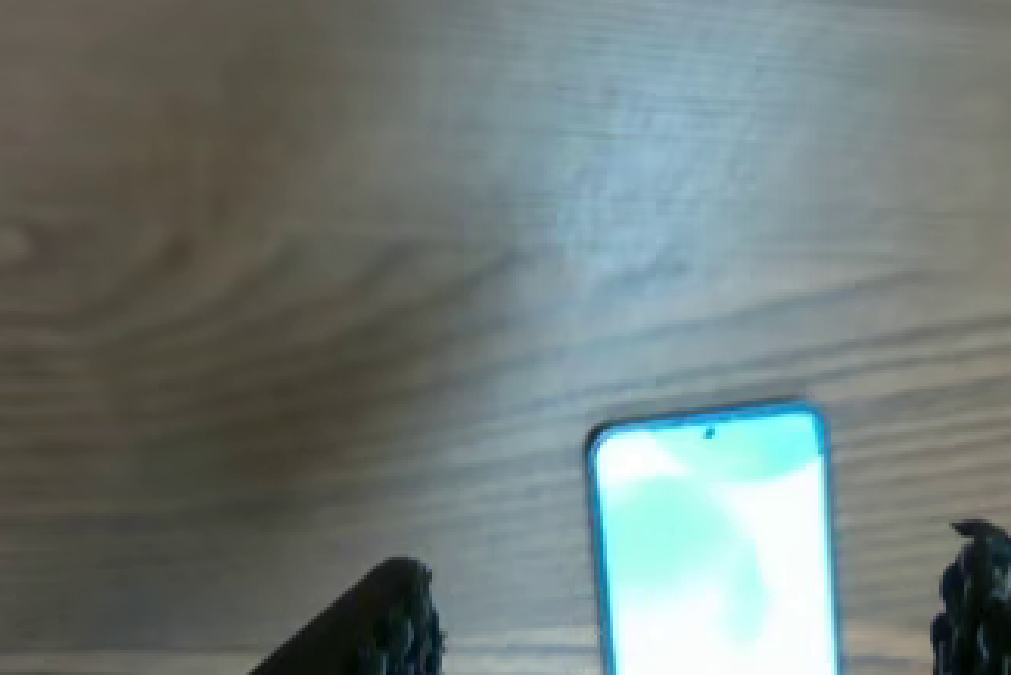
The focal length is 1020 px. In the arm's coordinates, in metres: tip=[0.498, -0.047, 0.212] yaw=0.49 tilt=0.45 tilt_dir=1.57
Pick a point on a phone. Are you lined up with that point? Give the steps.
Phone: at (713, 561)
Going straight down, the gripper lands at: (497, 319)
Offset right in the picture: about 0.067 m
Offset up in the picture: about -0.076 m
Picture right, in the arm's axes = (cos(yaw), sin(yaw)) = (cos(0.49), sin(0.49)) = (0.882, 0.471)
Picture up, in the arm's axes = (-sin(yaw), cos(yaw)) = (-0.471, 0.882)
Move = offset right * picture right + offset up * picture up = 0.067 * (0.882, 0.471) + (-0.076) * (-0.471, 0.882) = (0.095, -0.035) m
New position = tip + move = (0.498, -0.047) + (0.095, -0.035) = (0.593, -0.082) m
Distance to move = sqrt(0.095^2 + (-0.035)^2) = 0.101 m
Lined up (within 0.02 m)? 0.101 >= 0.02, so no
